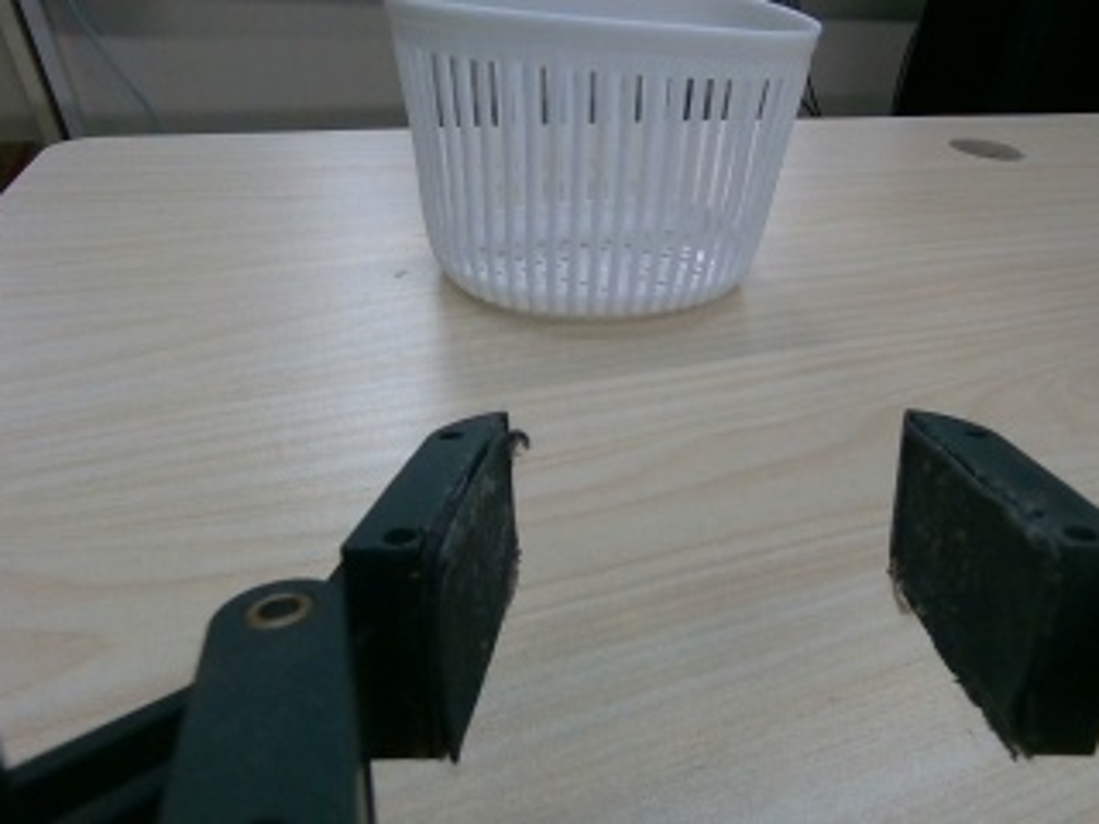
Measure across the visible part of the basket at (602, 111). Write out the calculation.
True size ~ 12.5 cm
Edges: (417, 157), (781, 157)
Size in the image = 781 - 417 = 364 px
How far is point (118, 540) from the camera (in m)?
0.162
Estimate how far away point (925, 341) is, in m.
0.287
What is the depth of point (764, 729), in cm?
14.1
